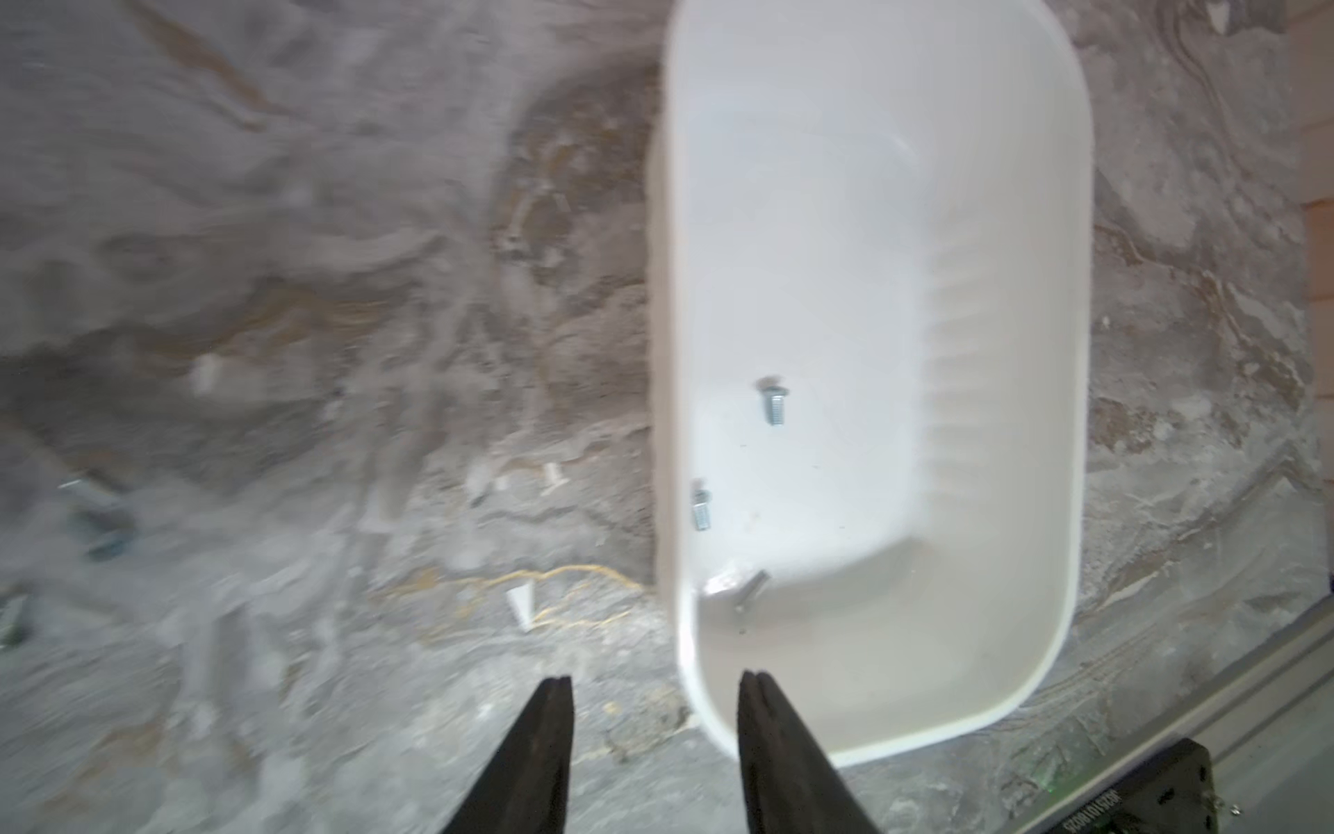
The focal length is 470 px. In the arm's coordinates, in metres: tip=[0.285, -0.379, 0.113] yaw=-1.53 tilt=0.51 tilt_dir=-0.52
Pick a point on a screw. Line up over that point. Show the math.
Screw: pixel (775, 392)
Going straight down, the gripper lands at: (584, 547)
Error right in the picture ≈ 0.084 m
Error up in the picture ≈ 0.060 m
Picture right, in the arm's axes = (cos(yaw), sin(yaw)) = (cos(-1.53), sin(-1.53)) = (0.041, -0.999)
Picture up, in the arm's axes = (-sin(yaw), cos(yaw)) = (0.999, 0.041)
Move = error right * picture right + error up * picture up = 0.084 * (0.041, -0.999) + 0.060 * (0.999, 0.041) = (0.063, -0.081) m
Goal = tip + move = (0.285, -0.379) + (0.063, -0.081) = (0.348, -0.460) m
Length of the move = sqrt(0.063^2 + (-0.081)^2) = 0.103 m
Already lined up (within 0.02 m)? 0.103 >= 0.02, so no
